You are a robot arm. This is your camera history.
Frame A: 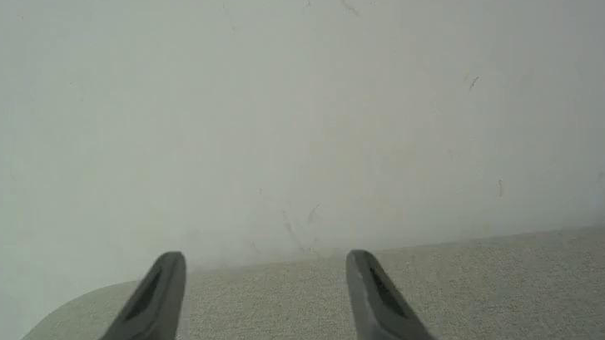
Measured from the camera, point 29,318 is 65.9 centimeters away.
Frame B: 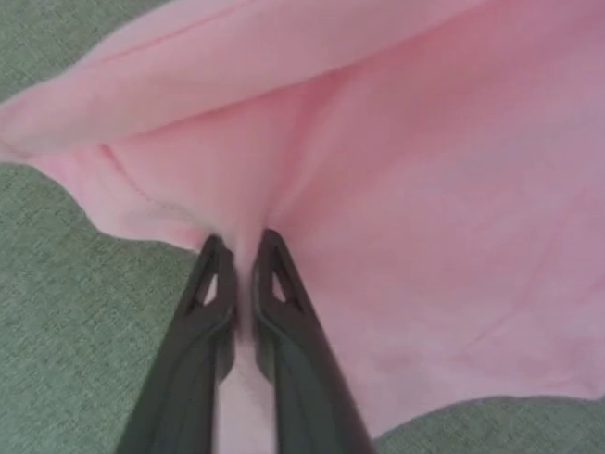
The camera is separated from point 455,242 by 13.1 centimeters.
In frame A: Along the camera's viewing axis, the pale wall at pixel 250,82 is 46.2 centimeters out.
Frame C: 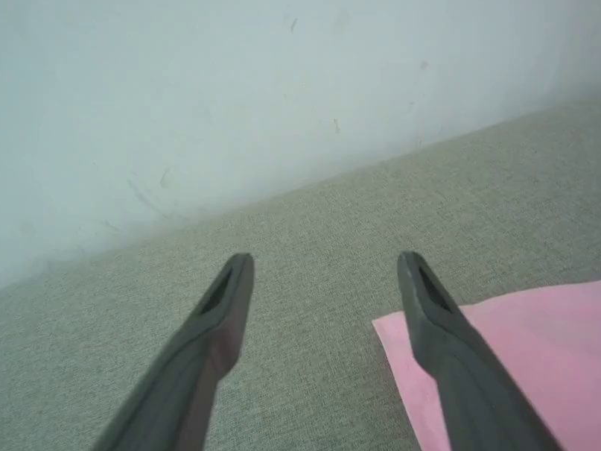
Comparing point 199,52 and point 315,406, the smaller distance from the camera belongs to point 315,406.
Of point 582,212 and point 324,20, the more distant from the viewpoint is point 324,20.
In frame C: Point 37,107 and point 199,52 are 16.4 centimeters apart.
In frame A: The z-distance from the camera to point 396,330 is 7.6 centimeters.
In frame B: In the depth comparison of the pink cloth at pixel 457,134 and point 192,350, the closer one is point 192,350.
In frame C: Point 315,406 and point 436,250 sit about 13.6 centimeters from each other.
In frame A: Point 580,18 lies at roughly 41.0 centimeters from the camera.
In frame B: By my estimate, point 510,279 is 13.4 centimeters from the camera.
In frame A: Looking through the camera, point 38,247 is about 58.8 centimeters away.
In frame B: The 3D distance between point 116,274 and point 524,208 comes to 12.8 centimeters.
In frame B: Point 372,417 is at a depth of 13.9 centimeters.
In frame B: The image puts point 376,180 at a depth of 12.9 centimeters.
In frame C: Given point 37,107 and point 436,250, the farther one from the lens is point 37,107.
